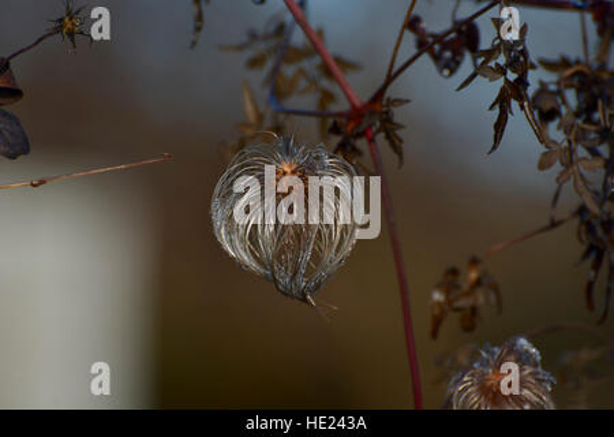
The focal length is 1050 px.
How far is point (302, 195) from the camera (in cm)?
27.3
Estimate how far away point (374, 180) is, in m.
0.305
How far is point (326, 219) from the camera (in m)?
0.278
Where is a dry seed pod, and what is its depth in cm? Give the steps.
Location: (279, 239)
Edges: (259, 145), (313, 303)
Size in the image = sqrt((313 - 259)^2 + (303 - 145)^2) = 167 px
Actual size ≈ 4.3 cm
Depth = focal length * actual size / size in the image = 1050 * 4.3 / 167 = 27.0 cm
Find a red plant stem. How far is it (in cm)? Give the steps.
Location: (400, 269)
Edges: (370, 127), (419, 409)
Size in the image = sqrt((419 - 370)^2 + (409 - 127)^2) = 286 px
Actual size ≈ 8.2 cm
Depth = focal length * actual size / size in the image = 1050 * 8.2 / 286 = 30.1 cm
